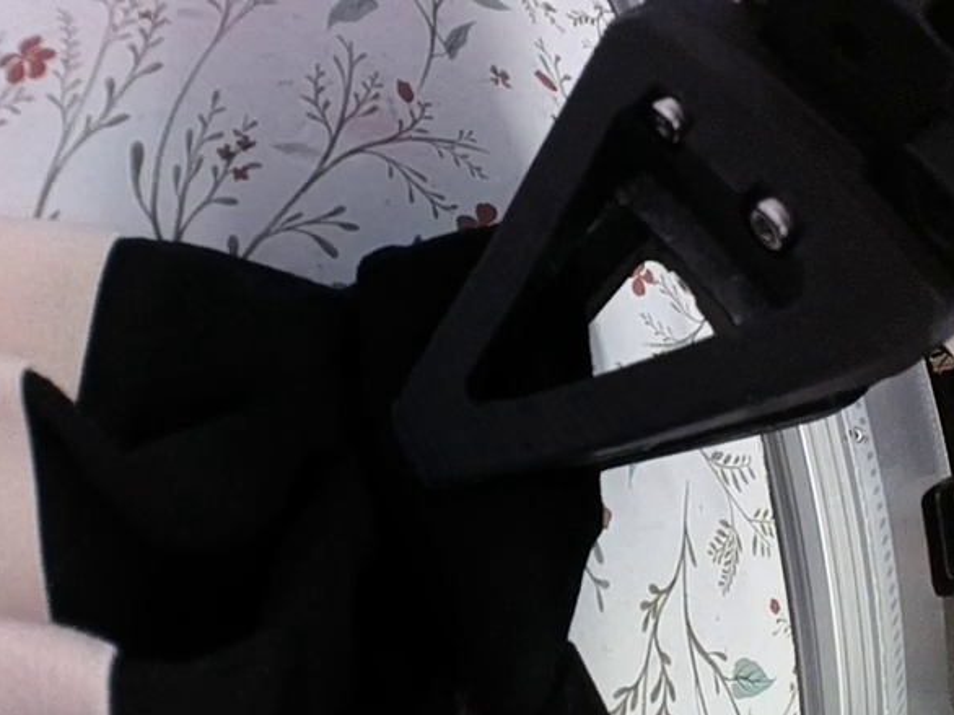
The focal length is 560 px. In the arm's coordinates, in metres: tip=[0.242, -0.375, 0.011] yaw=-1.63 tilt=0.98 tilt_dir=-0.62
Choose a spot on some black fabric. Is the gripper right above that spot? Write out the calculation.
Black fabric: pixel (275, 536)
Where the gripper would land: (468, 653)
Gap right in the picture ~ -0.043 m
Gap up in the picture ~ 0.021 m
Picture right, in the arm's axes = (cos(yaw), sin(yaw)) = (cos(-1.63), sin(-1.63)) = (-0.059, -0.998)
Picture up, in the arm's axes = (-sin(yaw), cos(yaw)) = (0.998, -0.059)
Move = gap right * picture right + gap up * picture up = -0.043 * (-0.059, -0.998) + 0.021 * (0.998, -0.059) = (0.023, 0.042) m
Target = tip + move = (0.242, -0.375) + (0.023, 0.042) = (0.265, -0.333) m
Distance to move = sqrt(0.023**2 + 0.042**2) = 0.048 m
Lined up (within 0.02 m)? 0.048 >= 0.02, so no
